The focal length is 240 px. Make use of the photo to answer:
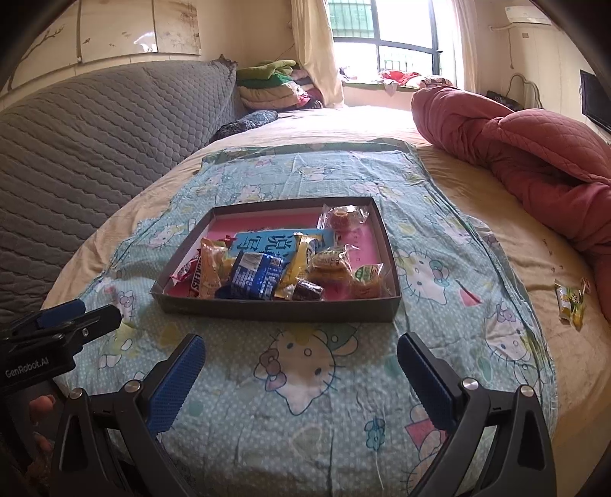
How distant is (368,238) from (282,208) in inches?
6.41

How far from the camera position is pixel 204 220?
1.294 feet

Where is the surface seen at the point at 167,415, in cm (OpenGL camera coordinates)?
(-5.1, -5.6, -6.5)

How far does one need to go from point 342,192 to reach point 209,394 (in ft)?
1.385

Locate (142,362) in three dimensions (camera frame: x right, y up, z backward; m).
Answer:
(-0.188, -0.111, -0.212)

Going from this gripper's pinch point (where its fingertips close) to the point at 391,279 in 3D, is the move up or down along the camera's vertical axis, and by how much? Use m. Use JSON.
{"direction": "up", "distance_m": 0.024}

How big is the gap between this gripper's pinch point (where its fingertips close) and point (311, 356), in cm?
10.0

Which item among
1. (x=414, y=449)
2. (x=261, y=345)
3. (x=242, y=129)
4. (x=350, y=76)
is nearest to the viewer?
(x=414, y=449)

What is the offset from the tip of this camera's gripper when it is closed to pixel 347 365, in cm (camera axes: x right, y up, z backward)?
(4.1, -5.4, -7.3)

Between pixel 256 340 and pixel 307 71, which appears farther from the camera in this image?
pixel 307 71

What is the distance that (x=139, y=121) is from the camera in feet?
2.003

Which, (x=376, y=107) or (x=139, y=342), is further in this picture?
(x=376, y=107)

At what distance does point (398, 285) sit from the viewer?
0.742 feet

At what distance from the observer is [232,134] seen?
1.111 m

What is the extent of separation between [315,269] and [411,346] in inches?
7.12

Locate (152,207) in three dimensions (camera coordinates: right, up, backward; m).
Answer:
(-0.405, 0.163, -0.525)

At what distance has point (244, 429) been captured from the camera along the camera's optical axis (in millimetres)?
163

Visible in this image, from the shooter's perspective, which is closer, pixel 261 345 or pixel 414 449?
pixel 414 449

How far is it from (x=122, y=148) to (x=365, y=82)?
271.4 centimetres

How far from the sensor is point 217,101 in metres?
1.124

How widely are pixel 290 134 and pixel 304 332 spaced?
0.904 m

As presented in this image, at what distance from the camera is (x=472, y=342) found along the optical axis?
0.621 ft

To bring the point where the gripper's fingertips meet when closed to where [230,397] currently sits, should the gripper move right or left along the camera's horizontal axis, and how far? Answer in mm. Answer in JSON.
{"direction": "left", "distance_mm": 68}

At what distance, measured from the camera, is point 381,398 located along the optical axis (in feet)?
0.561

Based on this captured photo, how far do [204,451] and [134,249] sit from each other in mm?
401

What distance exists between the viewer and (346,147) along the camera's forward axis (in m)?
0.662

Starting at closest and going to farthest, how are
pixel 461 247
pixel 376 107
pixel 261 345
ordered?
pixel 261 345 → pixel 461 247 → pixel 376 107
